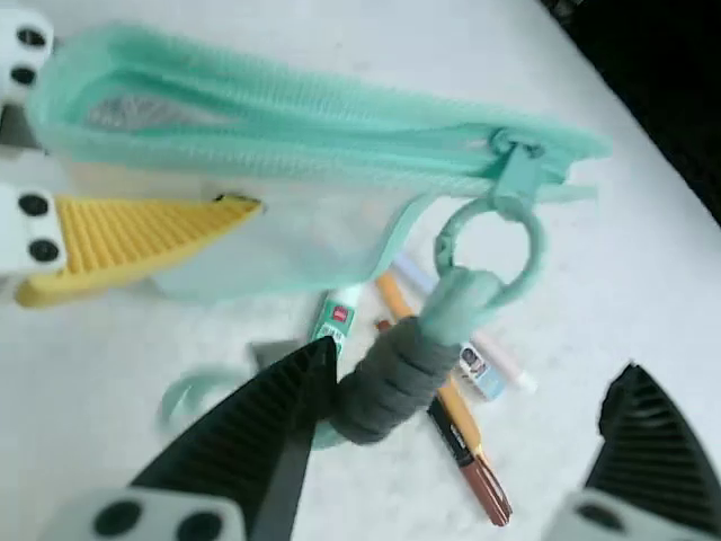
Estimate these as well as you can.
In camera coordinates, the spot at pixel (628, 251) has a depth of 0.402 m.
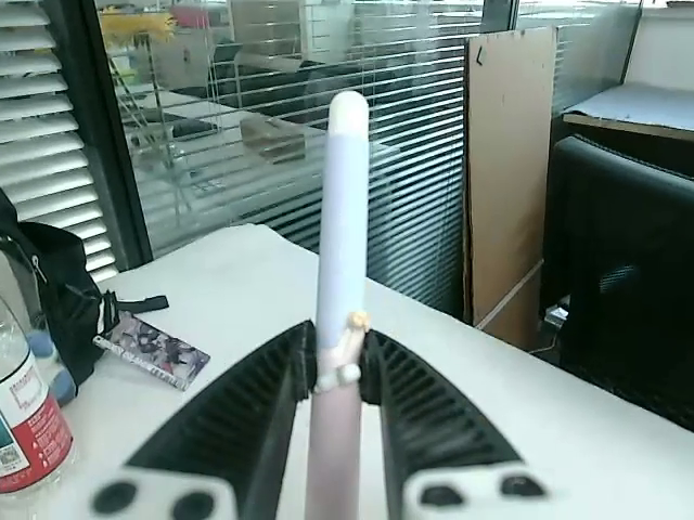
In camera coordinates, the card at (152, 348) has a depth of 0.480 m.
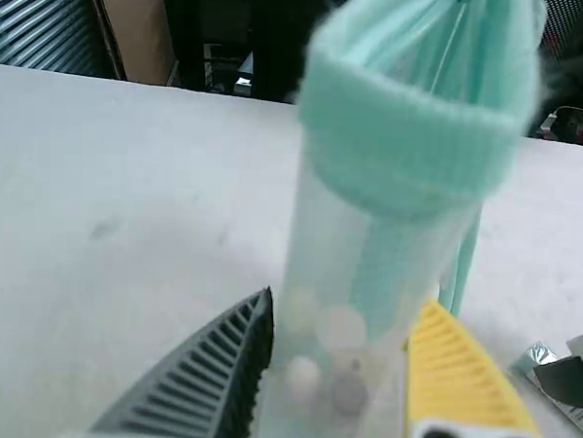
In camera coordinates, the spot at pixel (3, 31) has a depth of 0.750 m.
